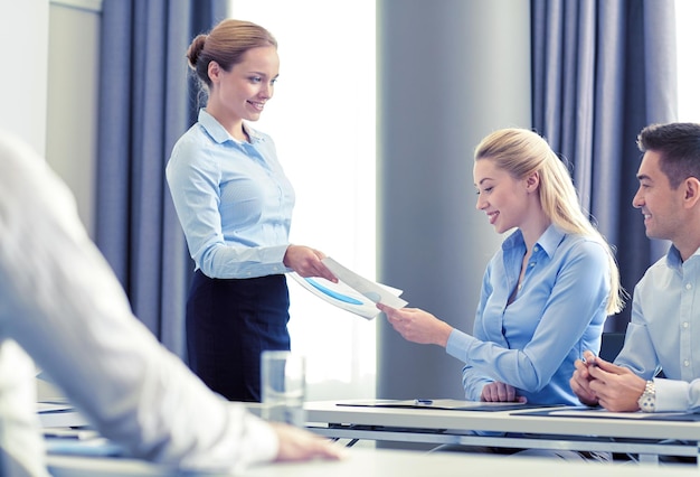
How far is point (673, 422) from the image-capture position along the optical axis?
6.25 ft

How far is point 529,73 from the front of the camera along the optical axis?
4.00m

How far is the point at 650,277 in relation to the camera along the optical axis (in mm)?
2701

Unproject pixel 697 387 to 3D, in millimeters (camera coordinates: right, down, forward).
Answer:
(752, 323, 2215)

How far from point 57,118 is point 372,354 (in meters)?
2.01

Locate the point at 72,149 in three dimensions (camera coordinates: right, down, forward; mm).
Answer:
(-1396, -447, 5137)

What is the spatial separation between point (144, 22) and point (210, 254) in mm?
2726

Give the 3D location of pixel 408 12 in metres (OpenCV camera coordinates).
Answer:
(0.22, -0.85, 3.87)

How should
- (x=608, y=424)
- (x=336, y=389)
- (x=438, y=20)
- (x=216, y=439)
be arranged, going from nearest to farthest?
1. (x=216, y=439)
2. (x=608, y=424)
3. (x=438, y=20)
4. (x=336, y=389)

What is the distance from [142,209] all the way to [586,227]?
2.74m

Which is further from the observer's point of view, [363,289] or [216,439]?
[363,289]

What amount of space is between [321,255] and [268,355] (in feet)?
4.64

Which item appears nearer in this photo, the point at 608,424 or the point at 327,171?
the point at 608,424

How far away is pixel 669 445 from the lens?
1872 millimetres

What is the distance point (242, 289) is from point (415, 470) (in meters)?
1.69

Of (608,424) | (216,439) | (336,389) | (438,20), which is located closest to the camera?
(216,439)

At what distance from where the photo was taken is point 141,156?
508 centimetres

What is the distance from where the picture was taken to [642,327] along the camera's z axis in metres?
2.66

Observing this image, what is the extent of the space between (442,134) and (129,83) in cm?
204

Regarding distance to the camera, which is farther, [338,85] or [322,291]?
[338,85]

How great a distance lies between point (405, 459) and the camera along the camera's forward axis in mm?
1249

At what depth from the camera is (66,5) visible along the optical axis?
509 cm

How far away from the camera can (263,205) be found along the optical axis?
2.88 meters
